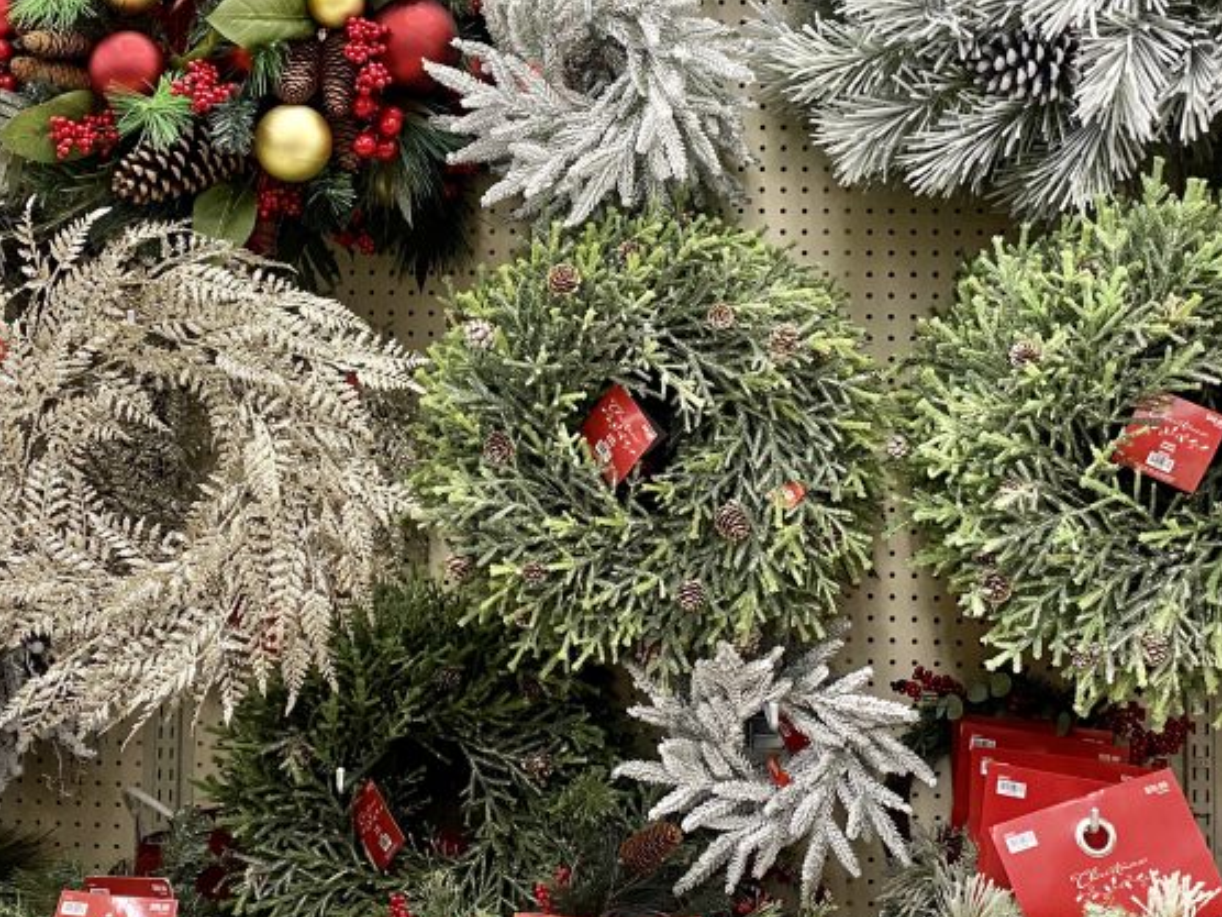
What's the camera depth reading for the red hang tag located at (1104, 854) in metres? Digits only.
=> 1.55
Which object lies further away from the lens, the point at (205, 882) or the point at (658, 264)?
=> point at (205, 882)
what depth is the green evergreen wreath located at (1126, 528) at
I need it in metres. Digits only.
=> 1.47
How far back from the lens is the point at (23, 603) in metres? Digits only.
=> 1.59
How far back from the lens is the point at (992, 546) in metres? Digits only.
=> 1.46
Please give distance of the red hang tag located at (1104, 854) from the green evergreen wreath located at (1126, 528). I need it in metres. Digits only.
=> 0.32
